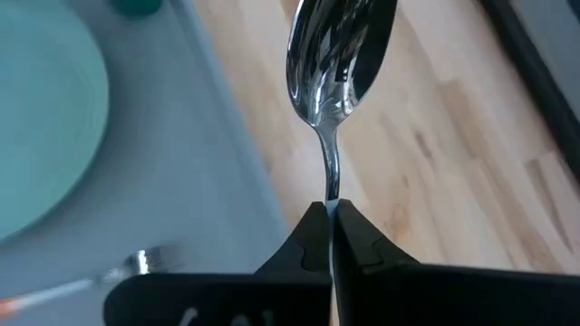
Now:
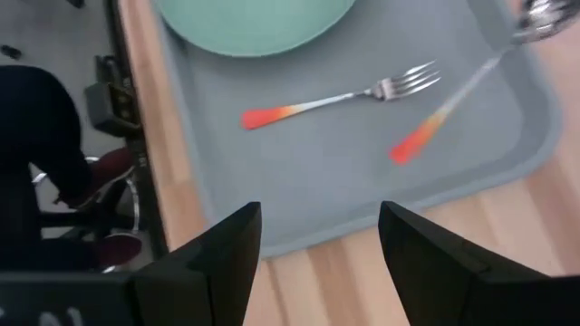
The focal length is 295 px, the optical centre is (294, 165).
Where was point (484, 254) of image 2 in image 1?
on the gripper
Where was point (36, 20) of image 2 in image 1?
out of view
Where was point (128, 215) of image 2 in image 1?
out of view
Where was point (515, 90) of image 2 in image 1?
hidden
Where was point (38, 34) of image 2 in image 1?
out of view
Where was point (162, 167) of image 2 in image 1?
out of view
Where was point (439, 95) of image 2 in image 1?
hidden
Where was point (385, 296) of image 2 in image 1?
out of view
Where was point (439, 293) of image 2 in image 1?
on the gripper
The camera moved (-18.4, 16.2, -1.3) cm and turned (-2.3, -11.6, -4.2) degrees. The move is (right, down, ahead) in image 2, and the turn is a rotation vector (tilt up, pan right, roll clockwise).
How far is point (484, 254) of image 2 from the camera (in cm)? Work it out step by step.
Match in image 1: it moves with the camera, so can't triangulate
Depth ~ 6.6 cm
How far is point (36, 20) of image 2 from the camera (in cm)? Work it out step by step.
Match in image 1: out of view, so can't triangulate
Depth ~ 143.1 cm
